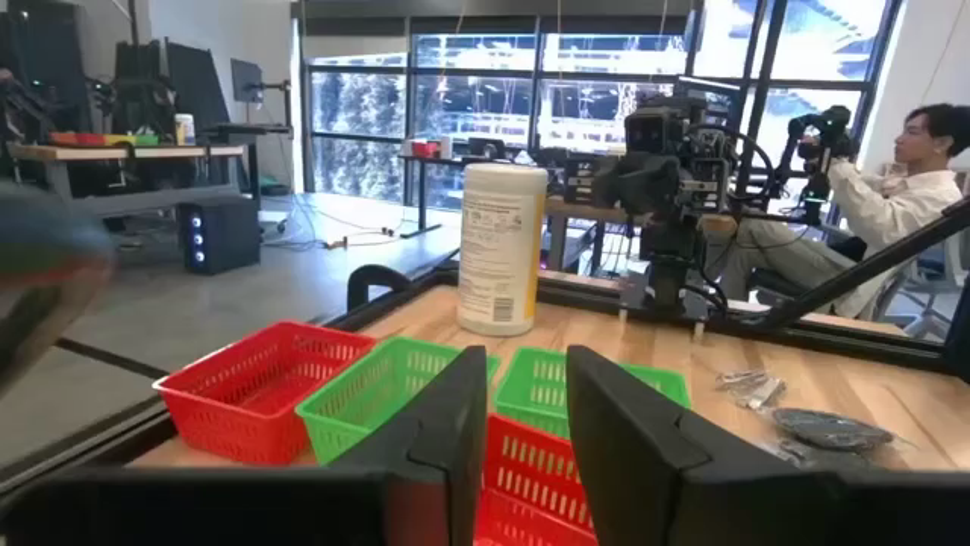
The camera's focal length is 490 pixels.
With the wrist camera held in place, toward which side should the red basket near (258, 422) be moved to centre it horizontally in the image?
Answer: right
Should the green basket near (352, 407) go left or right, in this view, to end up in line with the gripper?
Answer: right
